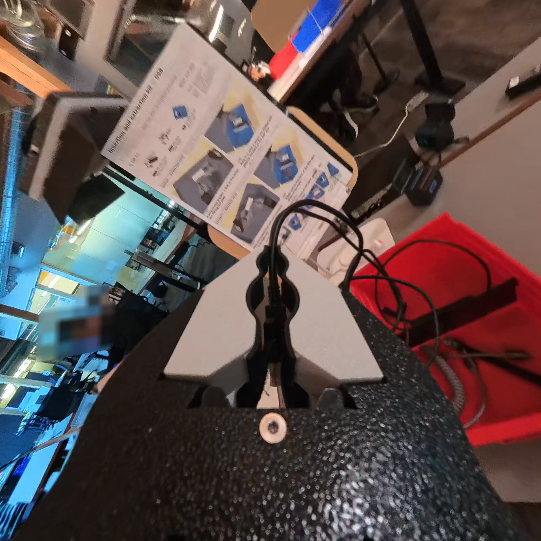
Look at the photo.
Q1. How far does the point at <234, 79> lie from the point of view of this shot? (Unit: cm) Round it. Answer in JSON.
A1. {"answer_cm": 44}

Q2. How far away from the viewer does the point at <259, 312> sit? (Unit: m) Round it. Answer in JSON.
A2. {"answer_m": 0.76}

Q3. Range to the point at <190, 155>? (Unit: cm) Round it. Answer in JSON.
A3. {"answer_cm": 45}

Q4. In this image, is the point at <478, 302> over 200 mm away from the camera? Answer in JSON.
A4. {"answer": true}

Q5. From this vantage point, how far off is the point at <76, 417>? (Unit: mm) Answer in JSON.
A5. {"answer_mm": 2523}

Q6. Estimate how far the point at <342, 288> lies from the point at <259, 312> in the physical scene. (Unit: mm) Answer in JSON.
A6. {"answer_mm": 553}

